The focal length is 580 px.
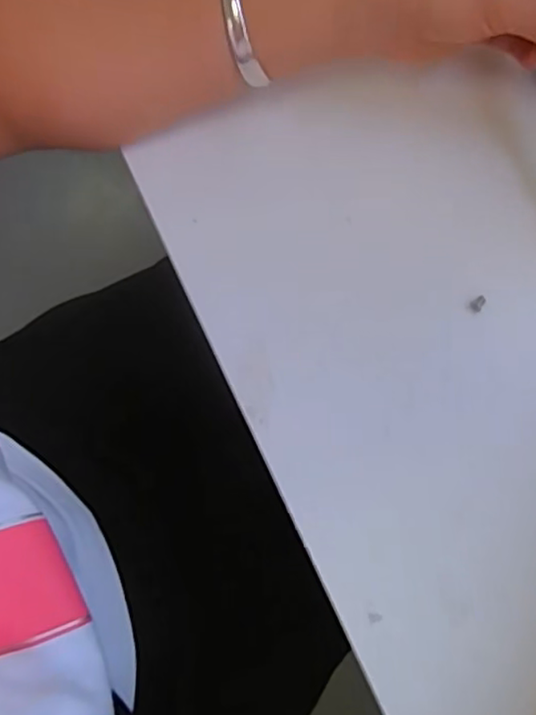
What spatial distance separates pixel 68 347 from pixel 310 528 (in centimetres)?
34.6

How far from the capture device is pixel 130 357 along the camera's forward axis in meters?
0.557

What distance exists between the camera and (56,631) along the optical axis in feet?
0.942

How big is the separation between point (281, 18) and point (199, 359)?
33.3cm

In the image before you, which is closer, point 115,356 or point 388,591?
point 388,591

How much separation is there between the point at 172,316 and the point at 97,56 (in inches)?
11.82

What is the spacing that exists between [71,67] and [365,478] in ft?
0.830

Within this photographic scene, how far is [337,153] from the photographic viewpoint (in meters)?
0.321

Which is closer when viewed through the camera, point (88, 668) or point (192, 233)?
point (88, 668)

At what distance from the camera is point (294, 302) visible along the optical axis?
12.51 inches

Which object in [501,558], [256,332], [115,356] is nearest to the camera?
[501,558]

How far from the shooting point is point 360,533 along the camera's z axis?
0.946ft

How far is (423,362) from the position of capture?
300mm

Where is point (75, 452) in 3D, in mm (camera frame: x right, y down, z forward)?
(-155, 75, 515)

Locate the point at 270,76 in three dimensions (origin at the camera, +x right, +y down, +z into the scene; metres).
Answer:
(0.002, -0.152, 0.304)

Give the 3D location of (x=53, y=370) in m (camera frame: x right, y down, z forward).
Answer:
(-0.186, 0.007, 0.546)

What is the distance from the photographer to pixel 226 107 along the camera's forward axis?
0.329m

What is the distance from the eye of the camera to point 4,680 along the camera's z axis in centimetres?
25.7

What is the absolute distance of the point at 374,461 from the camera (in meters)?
0.296

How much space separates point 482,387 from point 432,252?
0.077 metres

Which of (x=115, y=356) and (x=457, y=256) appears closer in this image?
(x=457, y=256)

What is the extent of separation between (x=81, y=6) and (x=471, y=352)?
0.860ft

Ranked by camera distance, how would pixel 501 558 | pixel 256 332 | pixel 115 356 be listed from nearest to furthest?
pixel 501 558 → pixel 256 332 → pixel 115 356
